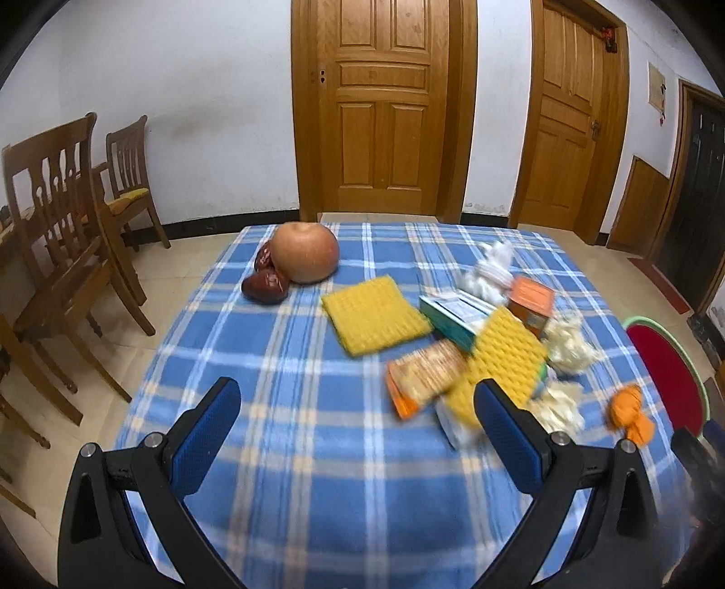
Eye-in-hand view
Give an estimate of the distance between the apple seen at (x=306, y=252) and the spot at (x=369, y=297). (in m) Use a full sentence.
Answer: The direct distance between the apple seen at (x=306, y=252) and the spot at (x=369, y=297) works out to 0.079 m.
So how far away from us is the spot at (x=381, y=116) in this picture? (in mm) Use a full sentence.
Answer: From the lens, the spot at (x=381, y=116) is about 1402 mm away.
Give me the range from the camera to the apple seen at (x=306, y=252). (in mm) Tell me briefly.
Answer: The depth of the apple seen at (x=306, y=252) is 275 mm.
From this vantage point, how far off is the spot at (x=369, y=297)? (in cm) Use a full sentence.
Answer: Looking through the camera, the spot at (x=369, y=297) is about 26.3 cm away.
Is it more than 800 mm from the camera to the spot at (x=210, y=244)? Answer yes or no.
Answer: Yes.
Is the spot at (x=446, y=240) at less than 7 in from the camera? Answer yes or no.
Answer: No.
